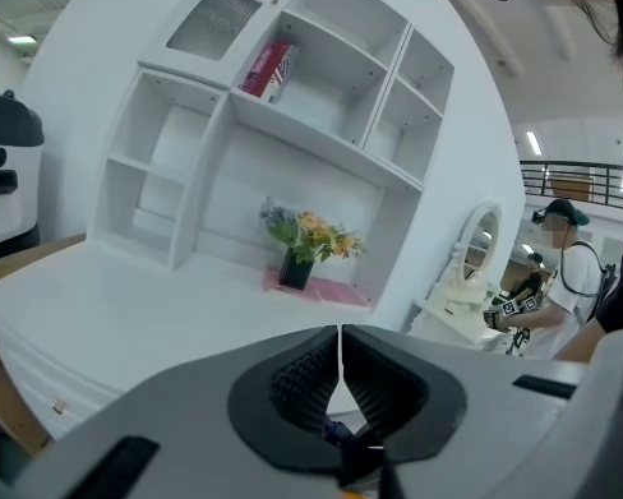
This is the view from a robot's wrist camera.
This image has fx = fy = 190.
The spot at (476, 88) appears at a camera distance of 32.2 in.
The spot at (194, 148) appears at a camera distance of 23.5 in.
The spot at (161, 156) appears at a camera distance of 22.6 in.
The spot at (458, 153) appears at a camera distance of 35.9 in.
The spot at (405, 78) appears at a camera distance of 27.1 in.
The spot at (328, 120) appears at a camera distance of 27.1 in.
